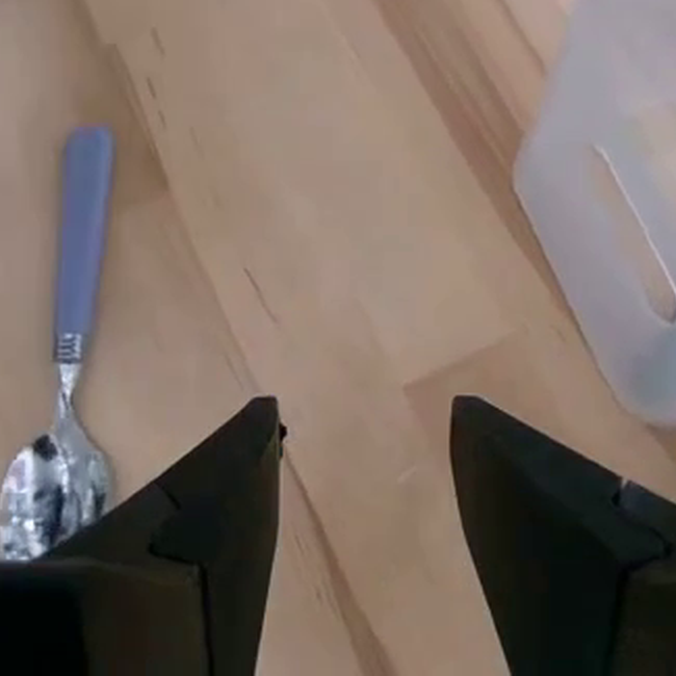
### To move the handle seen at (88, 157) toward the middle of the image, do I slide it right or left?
right

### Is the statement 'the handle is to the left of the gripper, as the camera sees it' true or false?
true

